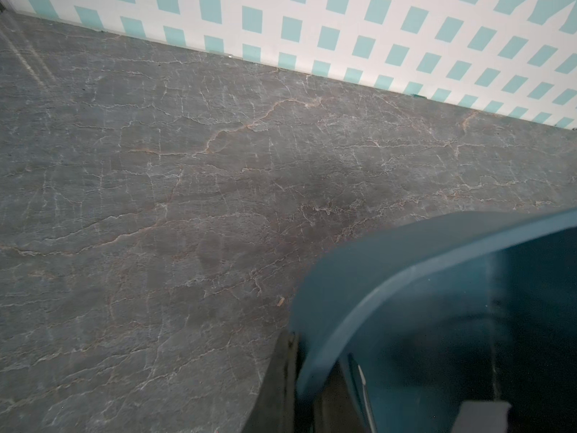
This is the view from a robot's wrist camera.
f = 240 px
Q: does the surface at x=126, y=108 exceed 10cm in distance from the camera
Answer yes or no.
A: Yes.
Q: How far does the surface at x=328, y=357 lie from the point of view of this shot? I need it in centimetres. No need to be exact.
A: 7
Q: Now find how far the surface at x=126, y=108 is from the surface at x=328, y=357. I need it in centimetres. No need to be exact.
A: 35
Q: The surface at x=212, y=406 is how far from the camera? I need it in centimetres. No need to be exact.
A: 19
